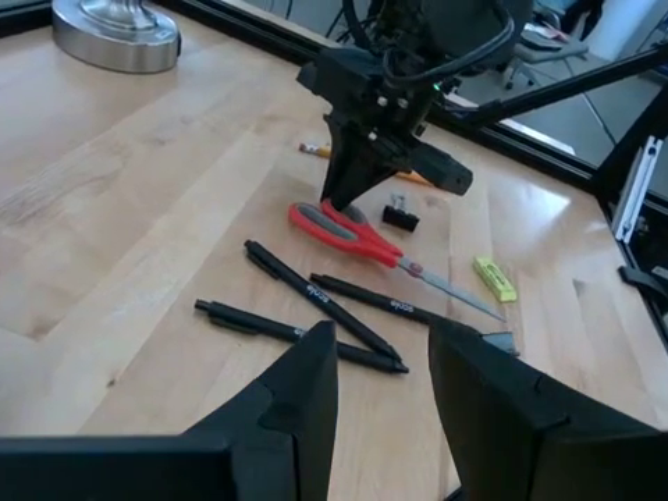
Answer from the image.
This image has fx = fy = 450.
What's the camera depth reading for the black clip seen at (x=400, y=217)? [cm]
43.2

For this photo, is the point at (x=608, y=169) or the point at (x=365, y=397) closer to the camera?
point at (x=365, y=397)

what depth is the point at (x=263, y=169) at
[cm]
43.3

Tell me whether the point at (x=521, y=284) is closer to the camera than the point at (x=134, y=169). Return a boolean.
false

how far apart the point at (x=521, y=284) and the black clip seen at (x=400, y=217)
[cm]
13.3

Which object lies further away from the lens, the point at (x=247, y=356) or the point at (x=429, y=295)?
point at (x=429, y=295)

